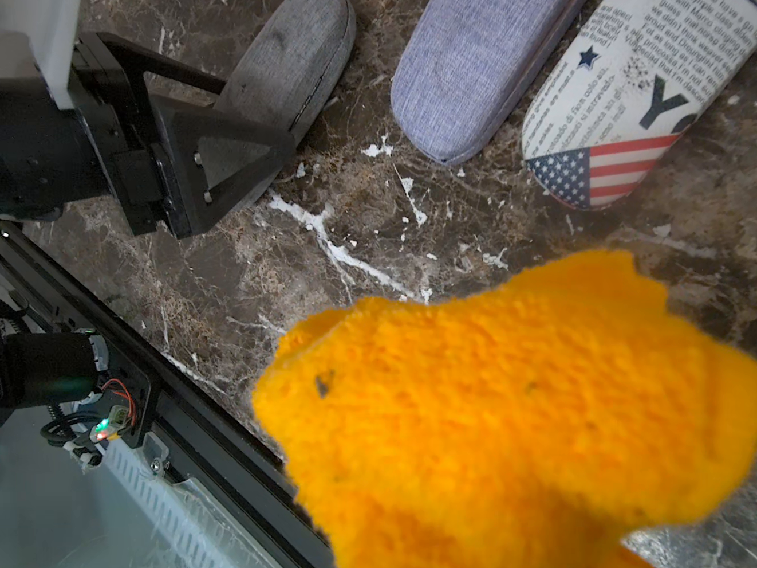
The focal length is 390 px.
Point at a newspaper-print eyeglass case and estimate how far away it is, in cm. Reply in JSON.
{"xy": [646, 91], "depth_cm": 15.7}
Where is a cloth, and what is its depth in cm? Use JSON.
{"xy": [514, 432], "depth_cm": 6.2}
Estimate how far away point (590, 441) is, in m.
0.06
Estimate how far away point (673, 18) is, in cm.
15.0
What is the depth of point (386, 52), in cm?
25.1
